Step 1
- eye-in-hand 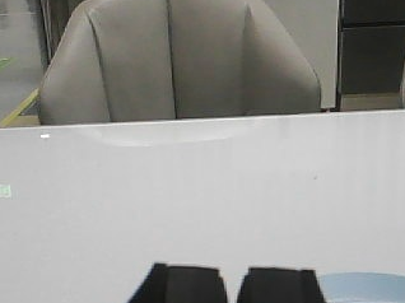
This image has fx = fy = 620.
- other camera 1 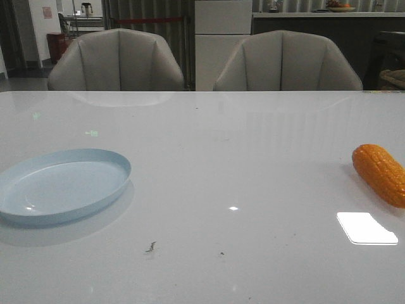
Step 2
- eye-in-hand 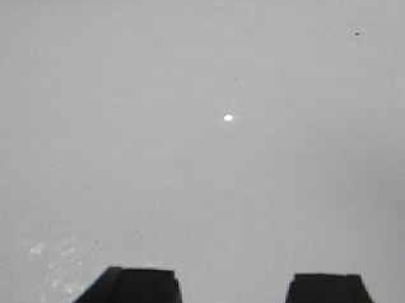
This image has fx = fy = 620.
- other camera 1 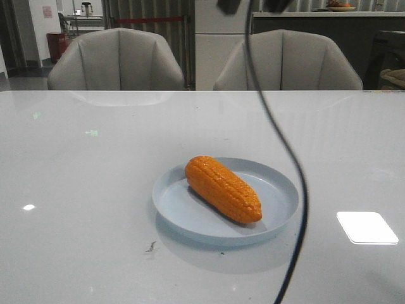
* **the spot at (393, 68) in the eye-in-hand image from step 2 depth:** 652 millimeters
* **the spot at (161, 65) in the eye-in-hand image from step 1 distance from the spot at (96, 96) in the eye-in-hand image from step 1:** 138 millimeters
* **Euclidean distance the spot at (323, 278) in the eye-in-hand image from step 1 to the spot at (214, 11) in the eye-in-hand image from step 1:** 782 millimeters
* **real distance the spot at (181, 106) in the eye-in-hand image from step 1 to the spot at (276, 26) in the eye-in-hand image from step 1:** 228 millimeters
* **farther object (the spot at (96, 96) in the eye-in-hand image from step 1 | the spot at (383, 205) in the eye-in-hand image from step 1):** The spot at (96, 96) in the eye-in-hand image from step 1
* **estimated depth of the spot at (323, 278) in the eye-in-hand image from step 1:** 459 millimeters
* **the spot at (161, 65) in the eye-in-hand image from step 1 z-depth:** 1163 millimeters
